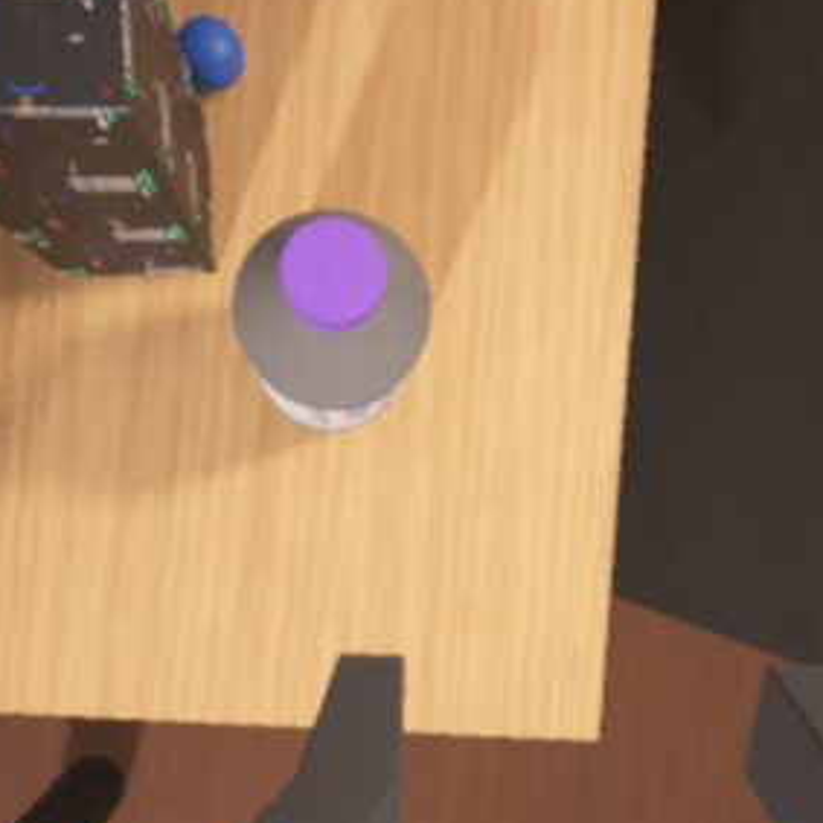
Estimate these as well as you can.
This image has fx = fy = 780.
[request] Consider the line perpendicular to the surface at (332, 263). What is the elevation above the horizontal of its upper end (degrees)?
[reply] 90°
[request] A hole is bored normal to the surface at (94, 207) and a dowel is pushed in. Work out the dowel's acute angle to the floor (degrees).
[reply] 0°
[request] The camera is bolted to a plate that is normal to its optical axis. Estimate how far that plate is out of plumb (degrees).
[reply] 82°
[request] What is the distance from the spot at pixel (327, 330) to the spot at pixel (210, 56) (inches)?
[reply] 7.3 inches
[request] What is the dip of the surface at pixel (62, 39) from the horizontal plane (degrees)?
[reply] 0°
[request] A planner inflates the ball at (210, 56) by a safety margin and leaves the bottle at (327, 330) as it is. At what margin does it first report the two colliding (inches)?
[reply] 3.8 inches
